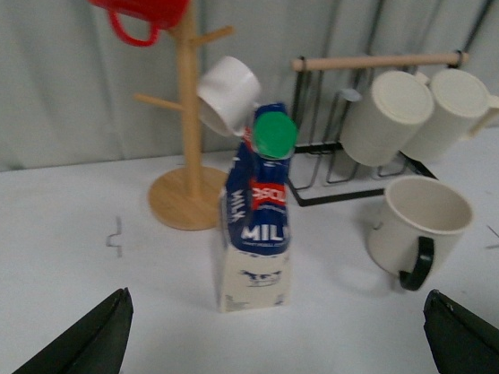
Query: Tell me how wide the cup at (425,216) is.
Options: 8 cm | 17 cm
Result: 8 cm
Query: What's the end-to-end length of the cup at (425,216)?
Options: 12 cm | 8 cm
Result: 12 cm
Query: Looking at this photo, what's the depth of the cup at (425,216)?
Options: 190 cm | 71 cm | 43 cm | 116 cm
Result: 43 cm
